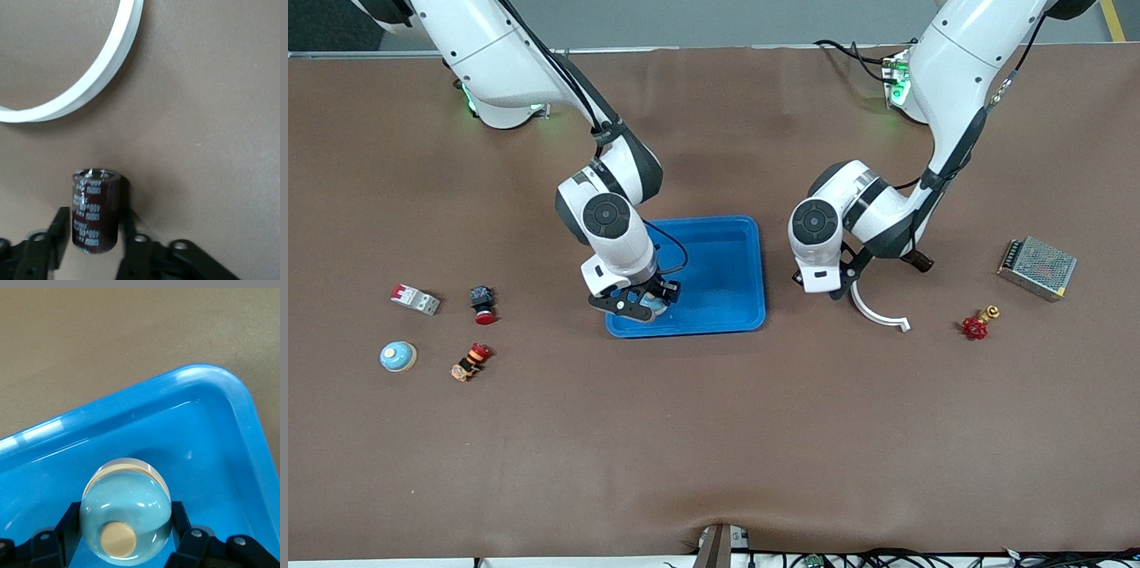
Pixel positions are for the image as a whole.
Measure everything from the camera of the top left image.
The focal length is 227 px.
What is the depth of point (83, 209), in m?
0.128
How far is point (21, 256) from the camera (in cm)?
9.6
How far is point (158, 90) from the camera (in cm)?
13.9
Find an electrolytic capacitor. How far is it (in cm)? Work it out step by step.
Pixel: (95, 210)
Edge pixels: (94, 253), (97, 169)
Apparent span = sqrt((97 - 94)^2 + (253 - 169)^2) = 84 px
Physical span: about 4.9 cm
Depth = focal length * physical span / apparent span = 227 * 4.9 / 84 = 13.2 cm
